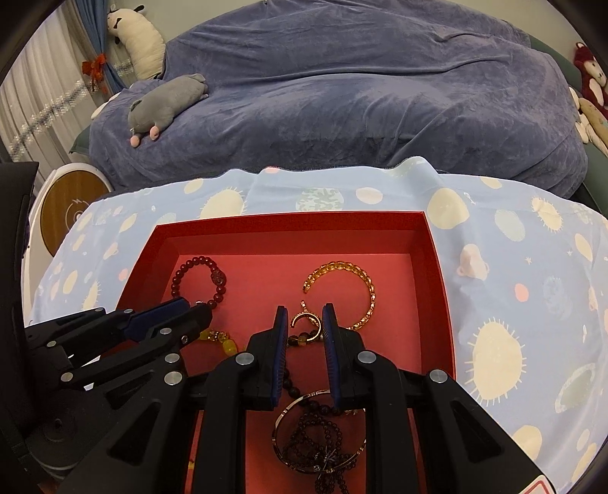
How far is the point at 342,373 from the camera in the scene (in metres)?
0.072

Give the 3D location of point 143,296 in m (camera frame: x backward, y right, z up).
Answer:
(-0.179, -0.150, -0.038)

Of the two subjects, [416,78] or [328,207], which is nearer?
[328,207]

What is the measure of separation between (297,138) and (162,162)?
547mm

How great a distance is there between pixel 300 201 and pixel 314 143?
1.554 feet

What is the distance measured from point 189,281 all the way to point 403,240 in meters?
0.198

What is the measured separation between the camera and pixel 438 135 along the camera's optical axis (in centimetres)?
53.6

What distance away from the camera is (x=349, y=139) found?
60.9cm

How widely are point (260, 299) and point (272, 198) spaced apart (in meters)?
0.124

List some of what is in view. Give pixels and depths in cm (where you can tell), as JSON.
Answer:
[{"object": "dark bead strand", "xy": [319, 445]}, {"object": "red tray", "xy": [288, 222], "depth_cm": 18.0}, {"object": "gold chain bangle", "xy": [353, 285]}]

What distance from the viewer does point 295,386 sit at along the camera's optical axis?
0.469ft

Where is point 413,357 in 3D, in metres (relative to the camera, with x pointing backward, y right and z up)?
(-0.140, 0.075, -0.070)

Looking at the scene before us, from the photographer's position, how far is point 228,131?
660mm

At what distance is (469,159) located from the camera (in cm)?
54.6

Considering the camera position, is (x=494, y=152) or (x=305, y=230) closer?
(x=305, y=230)

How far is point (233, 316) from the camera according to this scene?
0.183 m

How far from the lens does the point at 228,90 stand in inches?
34.99

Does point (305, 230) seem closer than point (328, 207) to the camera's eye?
Yes
